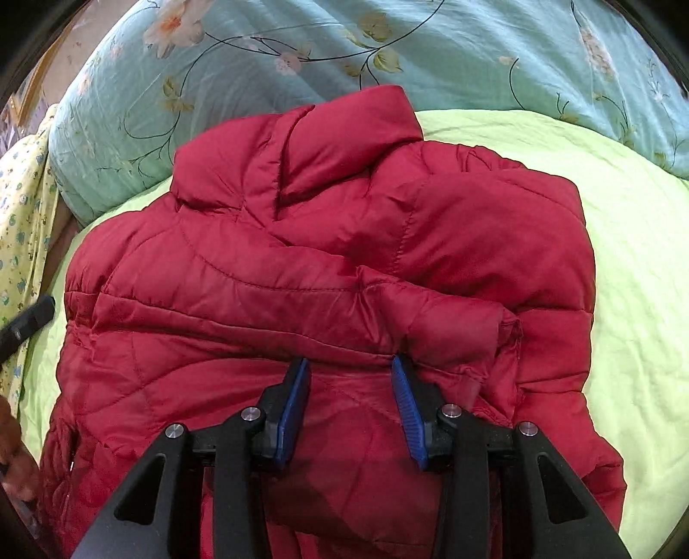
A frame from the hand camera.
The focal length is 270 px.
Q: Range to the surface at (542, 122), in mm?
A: 194 mm
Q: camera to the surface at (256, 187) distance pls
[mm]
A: 195 mm
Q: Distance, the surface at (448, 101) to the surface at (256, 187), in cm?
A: 23.2 cm
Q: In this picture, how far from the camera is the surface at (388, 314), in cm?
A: 10.6 cm
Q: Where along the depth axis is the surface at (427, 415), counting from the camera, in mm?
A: 74 mm
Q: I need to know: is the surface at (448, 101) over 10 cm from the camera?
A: Yep
